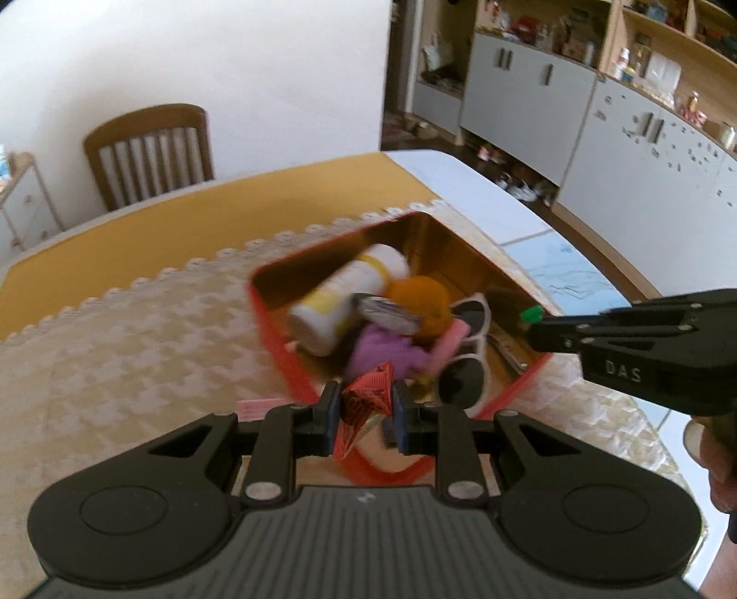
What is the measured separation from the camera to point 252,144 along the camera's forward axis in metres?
1.057

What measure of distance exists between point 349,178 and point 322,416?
431 millimetres

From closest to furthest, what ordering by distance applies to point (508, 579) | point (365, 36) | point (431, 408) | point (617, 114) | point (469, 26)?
point (508, 579), point (431, 408), point (365, 36), point (617, 114), point (469, 26)

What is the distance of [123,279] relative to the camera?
0.321 m

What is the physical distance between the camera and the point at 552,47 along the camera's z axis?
155.7 cm

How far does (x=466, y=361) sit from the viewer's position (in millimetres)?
252

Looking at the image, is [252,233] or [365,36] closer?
[252,233]

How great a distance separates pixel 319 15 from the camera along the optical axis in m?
0.811

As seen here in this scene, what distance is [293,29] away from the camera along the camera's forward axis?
0.814 meters

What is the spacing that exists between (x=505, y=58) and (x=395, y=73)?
1.184m

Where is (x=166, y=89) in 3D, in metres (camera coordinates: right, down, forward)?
(-0.604, -0.662, 0.764)

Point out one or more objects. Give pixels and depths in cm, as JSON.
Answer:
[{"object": "white bottle", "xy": [340, 294], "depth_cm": 25.3}, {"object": "red crinkly wrapper", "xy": [368, 391], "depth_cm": 14.4}, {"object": "red tin box", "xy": [271, 341], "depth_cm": 23.2}]

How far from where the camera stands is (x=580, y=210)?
5.582ft

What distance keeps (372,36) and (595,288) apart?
3.692 feet

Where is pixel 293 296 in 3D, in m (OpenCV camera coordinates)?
(-0.062, -0.009, 0.291)

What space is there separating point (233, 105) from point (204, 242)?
838mm

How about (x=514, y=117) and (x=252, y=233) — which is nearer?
(x=252, y=233)

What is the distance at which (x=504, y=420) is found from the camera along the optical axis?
0.087 meters
